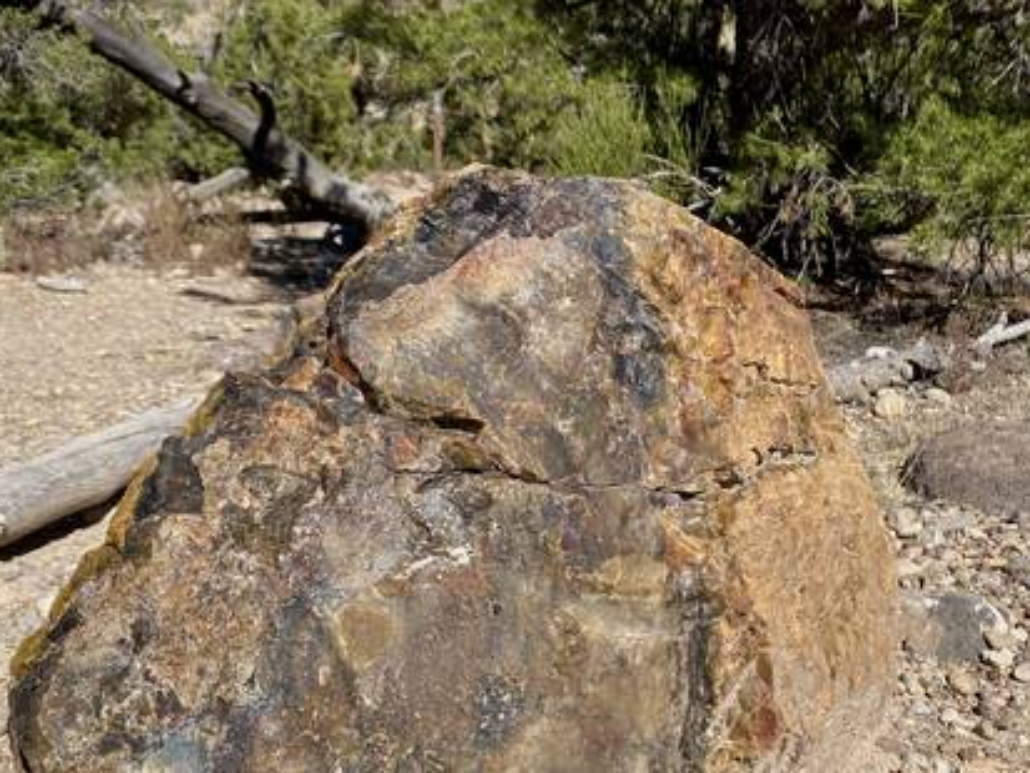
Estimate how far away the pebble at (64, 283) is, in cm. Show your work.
Endpoints: (35, 282), (88, 286)
True span ~ 33.9 cm
Apparent span = sqrt((88 - 35)**2 + (286 - 282)**2) = 53 px
Focal length ~ 1180 px
Depth = focal length * true span / apparent span = 1180 * 33.9 / 53 = 754.8 cm
